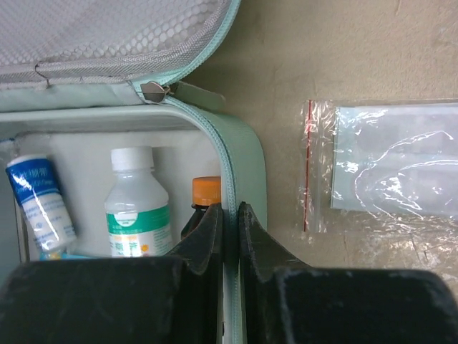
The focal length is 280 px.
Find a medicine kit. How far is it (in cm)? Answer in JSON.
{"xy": [93, 71], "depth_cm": 14.5}
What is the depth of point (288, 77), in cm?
19.3
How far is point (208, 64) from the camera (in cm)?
21.1
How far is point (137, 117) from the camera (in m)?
0.16
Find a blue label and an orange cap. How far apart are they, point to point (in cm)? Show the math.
Blue label: pixel (32, 179), depth ~ 23.5 cm
Orange cap: pixel (205, 186), depth ~ 17.8 cm
Difference across the image ~ 15.3 cm
Depth difference = 23.5 - 17.8 = 5.7 cm
Straight-line distance = sqrt(difference across the image**2 + depth difference**2) = sqrt(15.3**2 + 5.7**2) = 16.3 cm
